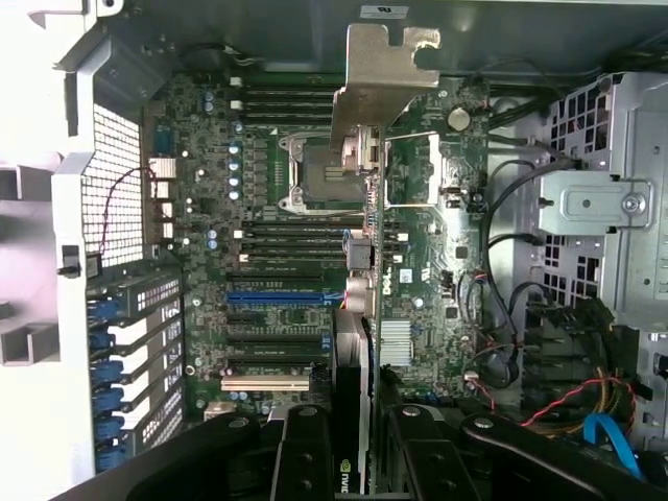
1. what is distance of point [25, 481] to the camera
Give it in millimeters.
418 millimeters
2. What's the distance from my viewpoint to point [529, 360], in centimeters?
34.5 centimeters
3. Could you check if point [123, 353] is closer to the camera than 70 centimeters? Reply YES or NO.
YES
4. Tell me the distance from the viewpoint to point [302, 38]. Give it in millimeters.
306 millimeters
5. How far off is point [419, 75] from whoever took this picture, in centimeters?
10.5 centimeters
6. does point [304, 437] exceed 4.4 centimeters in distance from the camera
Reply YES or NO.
YES
